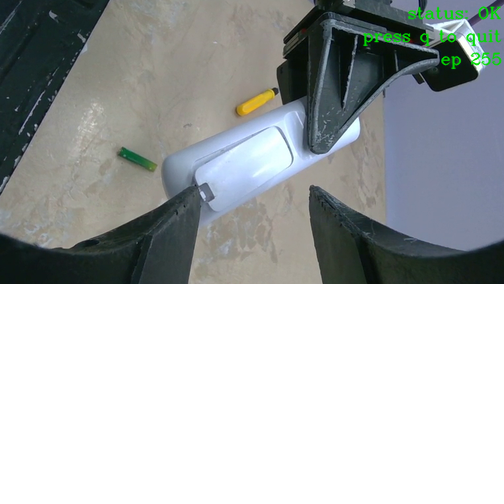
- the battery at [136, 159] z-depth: 12.4 in
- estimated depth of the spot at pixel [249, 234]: 16.0 in
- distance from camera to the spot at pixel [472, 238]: 22.8 in
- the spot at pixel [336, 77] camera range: 7.4 in
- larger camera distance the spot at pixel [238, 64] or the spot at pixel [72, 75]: The spot at pixel [238, 64]
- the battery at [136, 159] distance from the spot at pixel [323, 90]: 8.7 in
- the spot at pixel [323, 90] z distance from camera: 7.2 in
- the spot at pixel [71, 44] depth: 12.0 in
